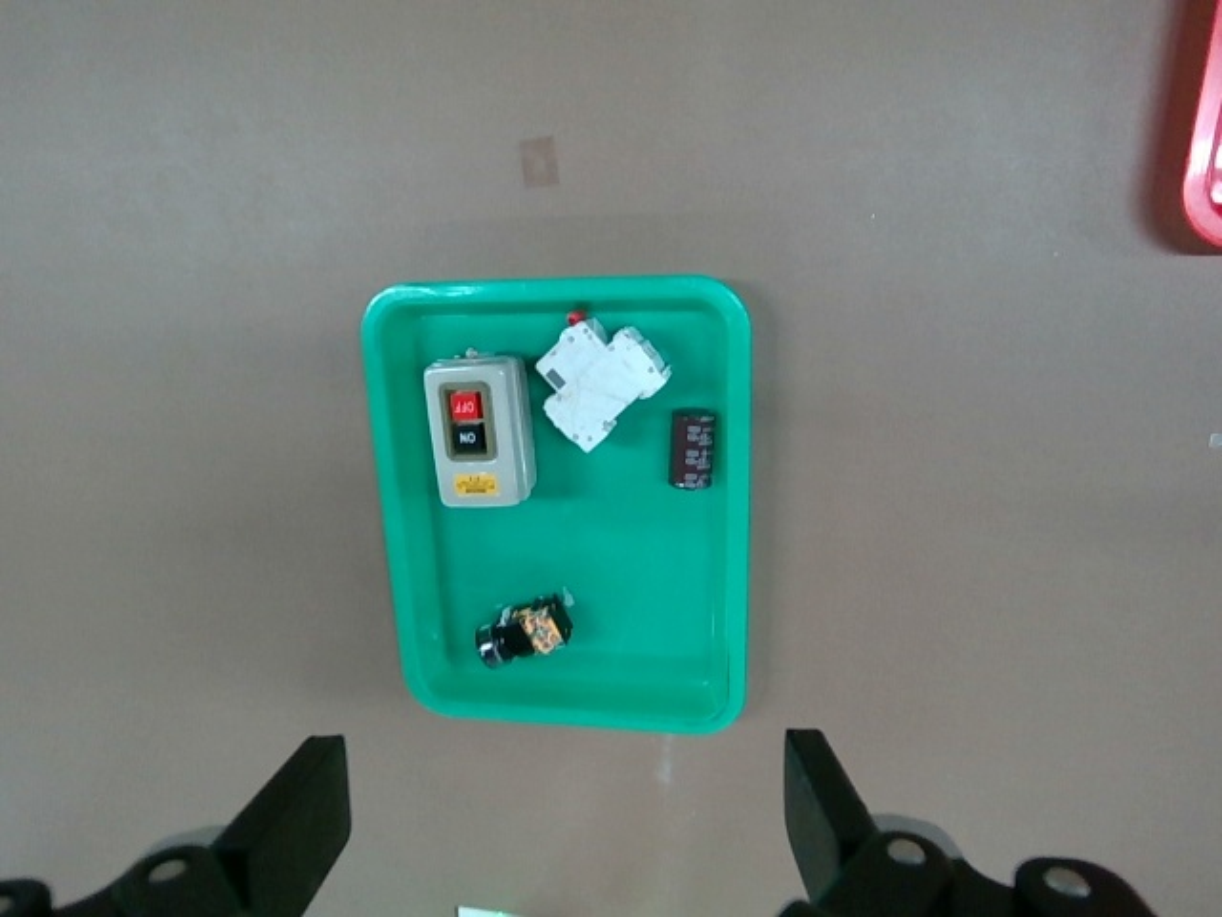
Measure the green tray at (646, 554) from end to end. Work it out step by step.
Physical size ~ 33.0 cm
Edge pixels: (556, 279), (556, 723)
Size in the image = 723 - 279 = 444 px
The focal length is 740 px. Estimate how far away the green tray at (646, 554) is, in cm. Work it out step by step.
Depth = focal length * physical size / size in the image = 740 * 33.0 / 444 = 55.0 cm
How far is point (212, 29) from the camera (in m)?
0.490
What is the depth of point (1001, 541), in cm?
50.0
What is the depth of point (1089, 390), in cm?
46.4
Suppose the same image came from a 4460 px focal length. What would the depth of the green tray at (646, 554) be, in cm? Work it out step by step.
Depth = focal length * physical size / size in the image = 4460 * 33.0 / 444 = 331.5 cm
